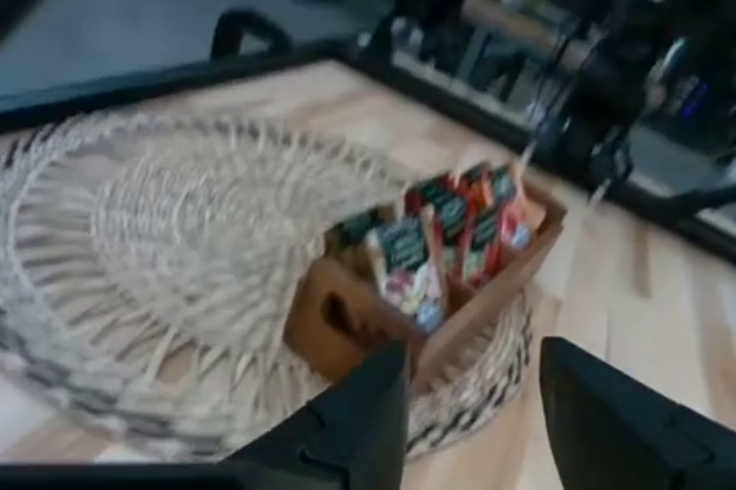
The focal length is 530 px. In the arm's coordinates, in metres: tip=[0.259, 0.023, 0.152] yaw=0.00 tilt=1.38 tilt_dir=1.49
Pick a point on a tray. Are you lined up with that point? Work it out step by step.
Tray: pixel (341, 320)
Spot straight below the gripper: below the image
Error right in the image ≈ -0.017 m
Error up in the image ≈ 0.136 m
Image right, in the arm's axes = (cos(yaw), sin(yaw)) = (cos(0.00), sin(0.00)) = (1.000, 0.000)
Image up, in the arm's axes = (-sin(yaw), cos(yaw)) = (0.000, 1.000)
Move = error right * image right + error up * image up = -0.017 * (1.000, 0.000) + 0.136 * (0.000, 1.000) = (-0.017, 0.136) m
Goal = tip + move = (0.259, 0.023) + (-0.017, 0.136) = (0.242, 0.159) m
Length of the move = sqrt((-0.017)^2 + 0.136^2) = 0.137 m
Lined up (within 0.02 m)? 0.137 >= 0.02, so no
